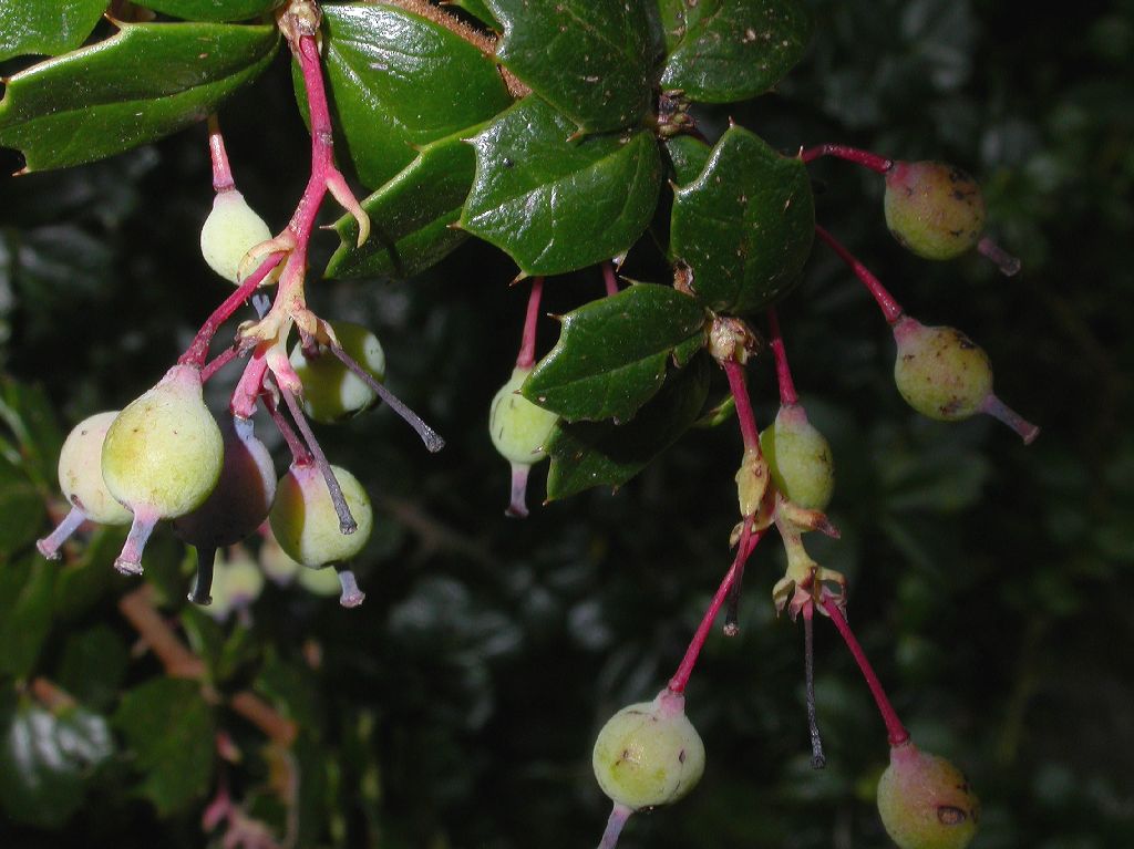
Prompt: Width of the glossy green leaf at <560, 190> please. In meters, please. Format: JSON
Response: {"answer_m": 0.012}

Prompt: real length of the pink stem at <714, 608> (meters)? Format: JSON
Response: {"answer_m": 0.012}

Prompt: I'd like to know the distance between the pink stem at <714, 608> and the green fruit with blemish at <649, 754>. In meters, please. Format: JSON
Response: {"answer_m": 0.011}

